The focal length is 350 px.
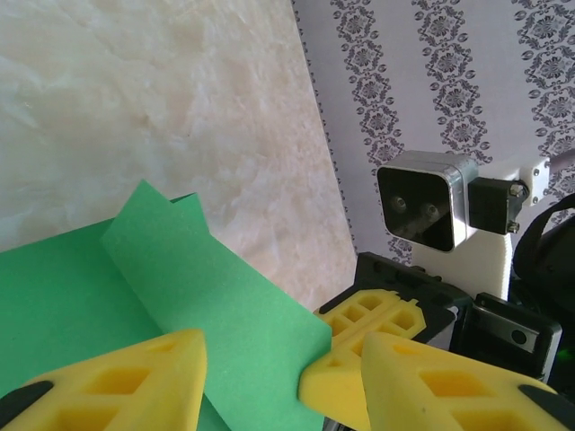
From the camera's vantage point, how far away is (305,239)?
468 millimetres

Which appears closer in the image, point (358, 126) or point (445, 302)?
point (445, 302)

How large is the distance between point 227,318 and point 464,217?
108mm

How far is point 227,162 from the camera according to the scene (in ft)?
1.156

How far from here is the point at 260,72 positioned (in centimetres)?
44.1

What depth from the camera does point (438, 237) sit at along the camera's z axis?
6.20 inches

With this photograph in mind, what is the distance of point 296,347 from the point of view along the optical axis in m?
0.127

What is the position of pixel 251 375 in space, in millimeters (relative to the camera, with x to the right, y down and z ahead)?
(-10, 52, 117)

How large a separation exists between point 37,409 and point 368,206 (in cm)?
66.7

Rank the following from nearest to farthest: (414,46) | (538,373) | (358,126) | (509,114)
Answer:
(538,373), (509,114), (414,46), (358,126)

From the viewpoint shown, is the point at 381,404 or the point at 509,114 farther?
the point at 509,114

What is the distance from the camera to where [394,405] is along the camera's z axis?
70mm

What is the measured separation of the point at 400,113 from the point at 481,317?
53.8 centimetres

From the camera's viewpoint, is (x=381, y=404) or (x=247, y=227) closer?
(x=381, y=404)

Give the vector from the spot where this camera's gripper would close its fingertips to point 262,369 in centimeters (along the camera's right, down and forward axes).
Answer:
(-0.7, 1.7, 2.7)

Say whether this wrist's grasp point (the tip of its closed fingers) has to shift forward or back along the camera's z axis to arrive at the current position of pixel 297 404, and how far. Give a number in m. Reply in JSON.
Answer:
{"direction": "forward", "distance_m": 0.039}

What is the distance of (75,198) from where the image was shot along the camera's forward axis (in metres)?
0.213

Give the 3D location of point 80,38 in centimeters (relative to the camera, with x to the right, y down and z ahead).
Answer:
(-13.4, -12.1, 23.3)

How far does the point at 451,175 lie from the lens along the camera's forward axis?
0.461ft

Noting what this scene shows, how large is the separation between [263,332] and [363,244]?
61.2cm

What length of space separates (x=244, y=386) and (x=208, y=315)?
30mm

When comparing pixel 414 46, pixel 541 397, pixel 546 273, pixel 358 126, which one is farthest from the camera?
pixel 358 126

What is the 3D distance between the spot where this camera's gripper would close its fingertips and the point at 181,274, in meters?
0.035

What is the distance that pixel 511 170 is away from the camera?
0.147 metres

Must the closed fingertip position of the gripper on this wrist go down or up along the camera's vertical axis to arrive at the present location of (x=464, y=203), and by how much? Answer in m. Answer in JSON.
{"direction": "up", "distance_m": 0.041}

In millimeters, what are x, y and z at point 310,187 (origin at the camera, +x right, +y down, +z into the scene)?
(41, -45, 510)

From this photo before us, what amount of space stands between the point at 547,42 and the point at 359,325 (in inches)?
23.47
